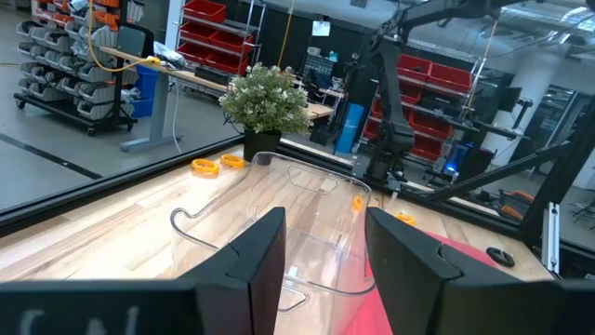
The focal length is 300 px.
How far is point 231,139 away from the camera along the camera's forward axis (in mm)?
773

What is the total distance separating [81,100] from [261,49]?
234.5cm

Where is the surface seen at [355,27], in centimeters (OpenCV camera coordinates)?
(72.9, -186.8, 393.2)

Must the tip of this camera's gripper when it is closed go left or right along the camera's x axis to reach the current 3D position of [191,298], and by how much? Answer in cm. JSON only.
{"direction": "left", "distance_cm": 2.3}

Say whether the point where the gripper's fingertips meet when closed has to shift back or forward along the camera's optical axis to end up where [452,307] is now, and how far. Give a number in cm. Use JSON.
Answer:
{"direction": "back", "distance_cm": 5.4}

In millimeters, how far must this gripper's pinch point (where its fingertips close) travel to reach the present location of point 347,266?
327

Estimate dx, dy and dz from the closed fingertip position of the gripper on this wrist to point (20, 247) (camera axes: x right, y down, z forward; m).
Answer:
(-0.289, 0.058, 0.188)

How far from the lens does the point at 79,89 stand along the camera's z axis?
2499 millimetres

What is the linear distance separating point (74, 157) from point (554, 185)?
2.75m

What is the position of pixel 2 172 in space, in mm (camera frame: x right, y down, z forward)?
(-1849, 17, 1852)

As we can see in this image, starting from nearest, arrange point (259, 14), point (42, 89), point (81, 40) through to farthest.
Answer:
point (81, 40)
point (42, 89)
point (259, 14)

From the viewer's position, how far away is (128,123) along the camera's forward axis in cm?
286.9

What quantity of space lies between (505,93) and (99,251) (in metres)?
4.03

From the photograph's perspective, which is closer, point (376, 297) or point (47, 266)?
point (47, 266)

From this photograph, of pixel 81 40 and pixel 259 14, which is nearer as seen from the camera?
pixel 81 40

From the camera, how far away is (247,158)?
0.75 m

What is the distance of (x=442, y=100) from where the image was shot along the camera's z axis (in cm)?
352.2

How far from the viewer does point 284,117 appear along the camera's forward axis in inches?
26.73

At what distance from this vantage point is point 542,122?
3559mm

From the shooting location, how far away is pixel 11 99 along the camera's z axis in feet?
9.54

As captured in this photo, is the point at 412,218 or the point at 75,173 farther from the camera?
the point at 75,173

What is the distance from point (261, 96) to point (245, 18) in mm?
4011

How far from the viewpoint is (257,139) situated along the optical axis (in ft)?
2.39

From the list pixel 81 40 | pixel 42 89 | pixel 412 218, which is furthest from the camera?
pixel 42 89

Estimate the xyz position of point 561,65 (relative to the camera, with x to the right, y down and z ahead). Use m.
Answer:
(3.074, -1.227, 3.507)

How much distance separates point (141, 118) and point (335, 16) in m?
2.72

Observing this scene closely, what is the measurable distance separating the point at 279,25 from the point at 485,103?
276.5 centimetres
